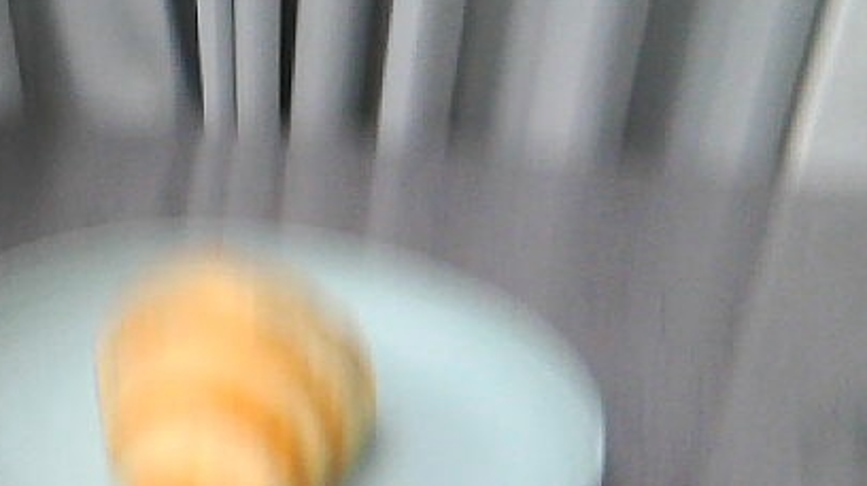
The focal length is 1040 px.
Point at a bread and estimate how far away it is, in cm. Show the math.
Position in the image: (236, 387)
Edge pixels: (106, 438), (372, 383)
Span in pixels = √((372 - 106)² + (438 - 383)²) = 272 px
Actual span ≈ 7.7 cm
Depth = focal length · actual span / span in pixels = 1040 · 7.7 / 272 = 29.4 cm
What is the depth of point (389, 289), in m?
0.385
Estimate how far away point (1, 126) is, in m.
0.622
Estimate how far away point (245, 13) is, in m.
0.646
